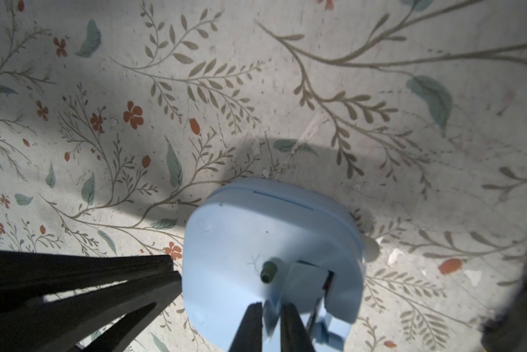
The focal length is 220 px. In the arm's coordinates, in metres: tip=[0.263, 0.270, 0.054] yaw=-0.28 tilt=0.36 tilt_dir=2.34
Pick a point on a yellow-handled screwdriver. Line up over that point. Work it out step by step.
Yellow-handled screwdriver: pixel (525, 341)
Spot straight below the gripper: (279, 302)
Offset right in the image ≈ 0.109 m
Offset up in the image ≈ -0.012 m
Image right, in the arm's axes = (cos(yaw), sin(yaw)) = (cos(-0.28), sin(-0.28)) = (0.961, -0.276)
Image up, in the arm's axes = (-sin(yaw), cos(yaw)) = (0.276, 0.961)
Move = offset right × image right + offset up × image up = 0.109 × (0.961, -0.276) + (-0.012) × (0.276, 0.961) = (0.101, -0.042) m
Target = tip + move = (0.263, 0.270) + (0.101, -0.042) = (0.364, 0.228) m
Length of the move = √(0.101² + (-0.042)²) = 0.109 m
Lined up to begin with (within 0.02 m)? 0.109 ≥ 0.02, so no
